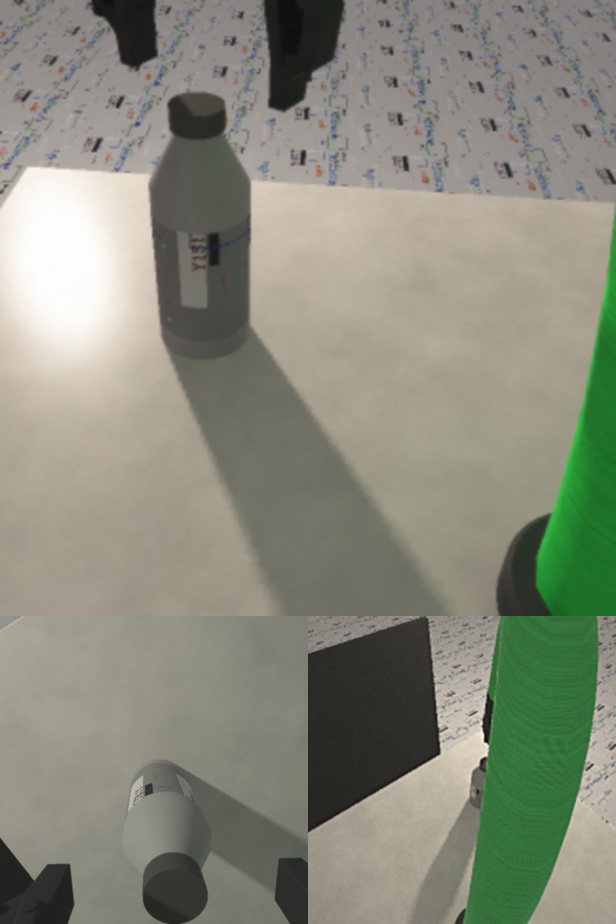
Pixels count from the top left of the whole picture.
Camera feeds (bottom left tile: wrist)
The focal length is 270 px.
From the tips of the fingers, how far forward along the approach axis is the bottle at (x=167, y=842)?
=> I'd say 0.029 m.
